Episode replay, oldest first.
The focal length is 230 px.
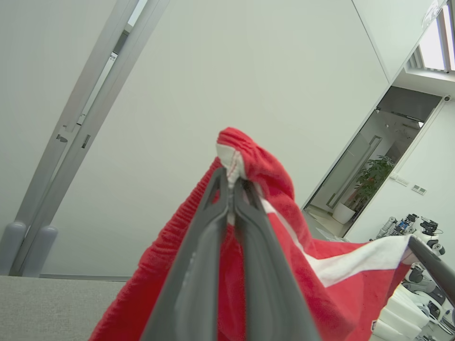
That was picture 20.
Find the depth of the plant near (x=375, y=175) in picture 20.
4.103 m from the camera.

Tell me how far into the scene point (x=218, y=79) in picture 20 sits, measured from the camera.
Somewhere near 0.605 m.

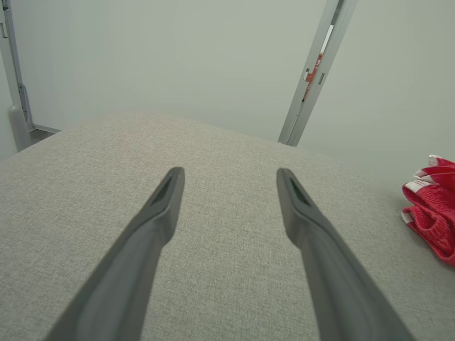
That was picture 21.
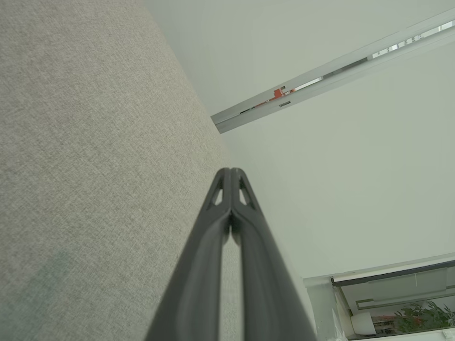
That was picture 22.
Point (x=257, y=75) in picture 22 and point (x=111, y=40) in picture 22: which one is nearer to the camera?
Point (x=111, y=40) in picture 22, by the look of it.

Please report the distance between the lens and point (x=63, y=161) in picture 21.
It's roughly 0.301 m from the lens.

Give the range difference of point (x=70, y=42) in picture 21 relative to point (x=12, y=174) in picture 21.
Something like 0.453 m.

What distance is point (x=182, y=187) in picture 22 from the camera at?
Around 0.261 m.

